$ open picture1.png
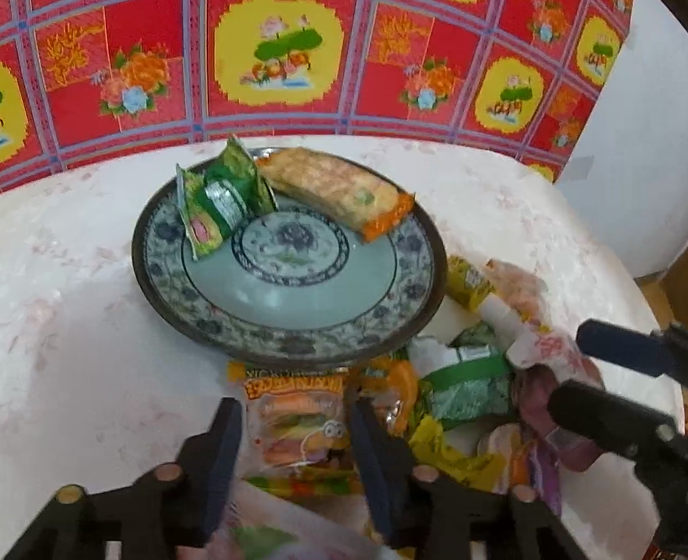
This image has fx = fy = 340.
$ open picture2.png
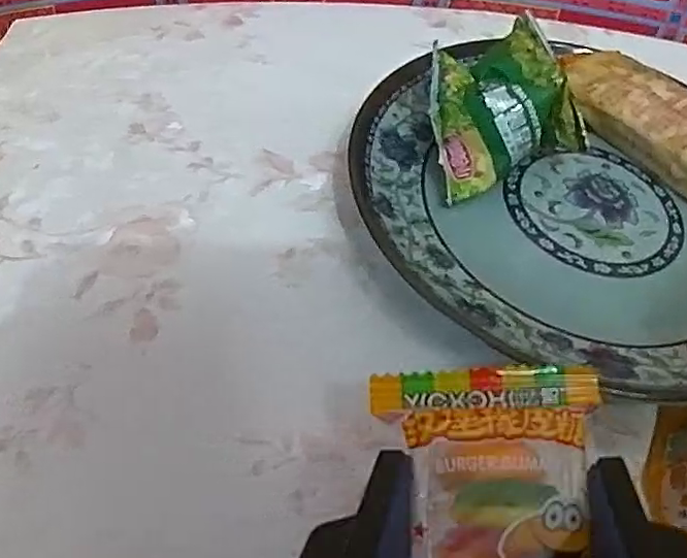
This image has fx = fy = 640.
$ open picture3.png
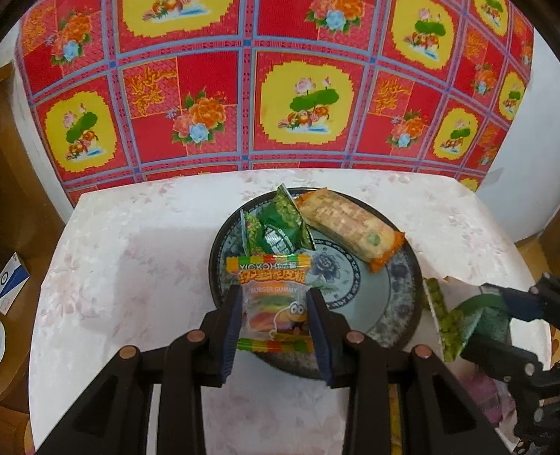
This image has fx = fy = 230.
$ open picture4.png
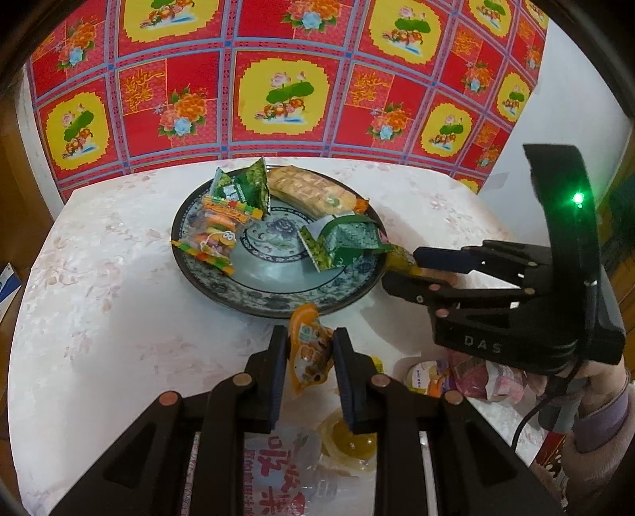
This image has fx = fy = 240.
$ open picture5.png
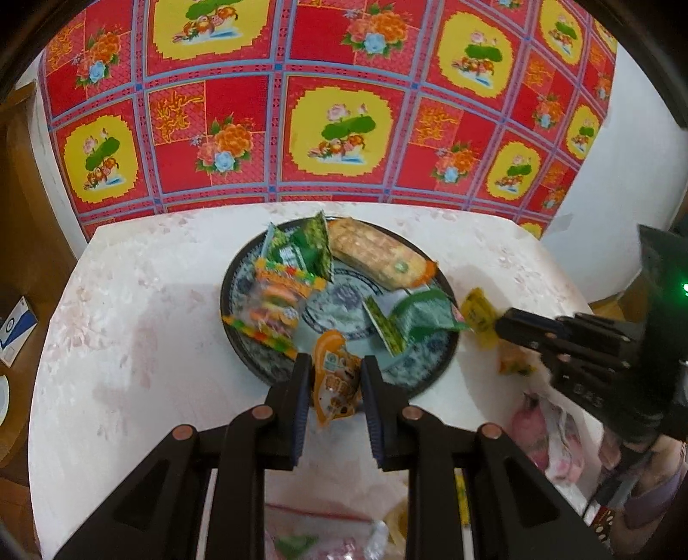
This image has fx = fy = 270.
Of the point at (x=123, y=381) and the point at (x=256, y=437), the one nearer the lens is the point at (x=256, y=437).
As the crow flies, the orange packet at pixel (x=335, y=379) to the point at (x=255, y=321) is 6.5 centimeters.
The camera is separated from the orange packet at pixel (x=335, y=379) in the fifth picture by 11.1 centimeters.
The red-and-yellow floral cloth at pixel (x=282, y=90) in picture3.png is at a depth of 22.7 centimeters.
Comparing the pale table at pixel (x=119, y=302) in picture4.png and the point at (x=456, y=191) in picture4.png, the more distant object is the point at (x=456, y=191) in picture4.png.
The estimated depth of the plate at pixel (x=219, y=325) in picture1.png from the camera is 14.1 centimeters.
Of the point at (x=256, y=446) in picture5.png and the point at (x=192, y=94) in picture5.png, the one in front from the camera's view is the point at (x=256, y=446) in picture5.png.
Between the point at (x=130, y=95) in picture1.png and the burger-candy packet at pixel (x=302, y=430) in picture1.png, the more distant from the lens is the point at (x=130, y=95) in picture1.png.
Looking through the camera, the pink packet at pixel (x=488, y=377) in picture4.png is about 11.0 centimeters away.
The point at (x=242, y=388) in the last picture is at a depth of 14.8 centimeters.
